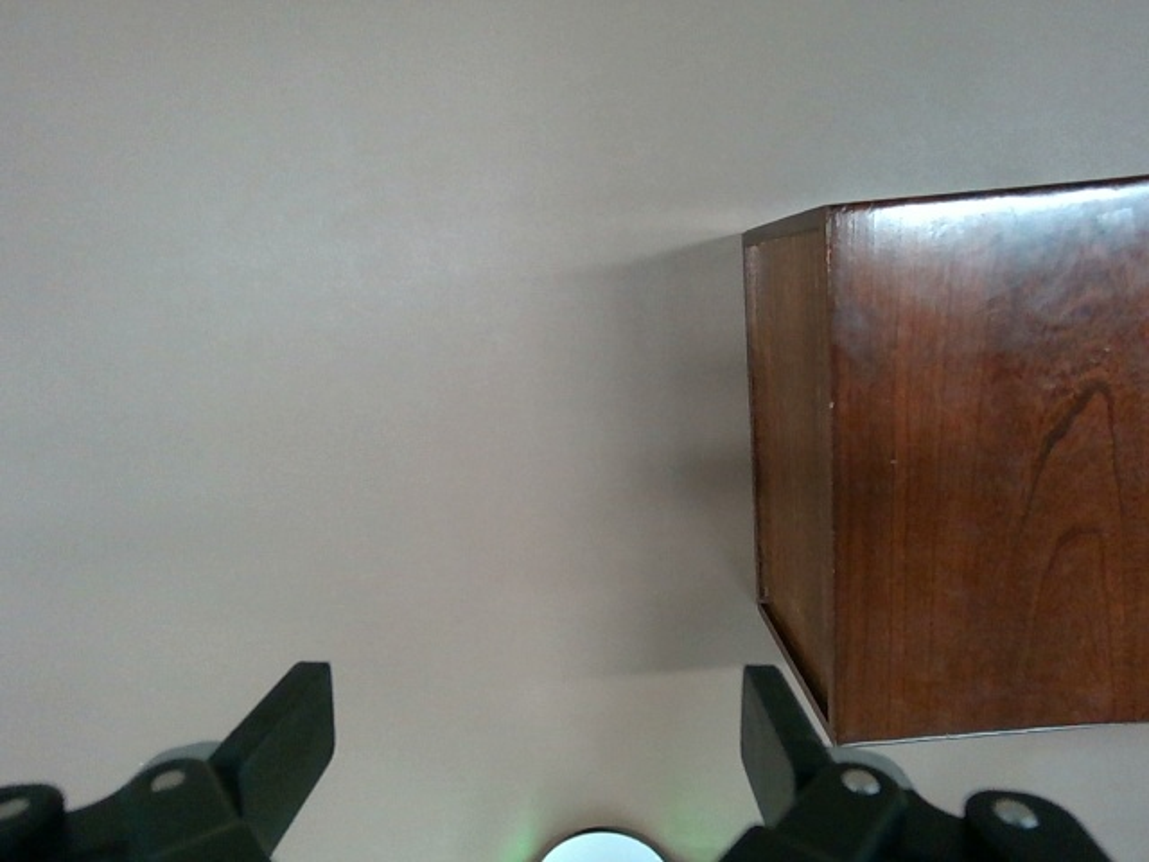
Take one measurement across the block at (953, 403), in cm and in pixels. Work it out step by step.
True span ≈ 33.9 cm
Opposite edges: (945, 197), (968, 732)
Span in pixels = √((968 - 945)² + (732 - 197)²) = 535 px
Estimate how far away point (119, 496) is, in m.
0.646
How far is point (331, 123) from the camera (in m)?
0.577
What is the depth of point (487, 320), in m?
0.611
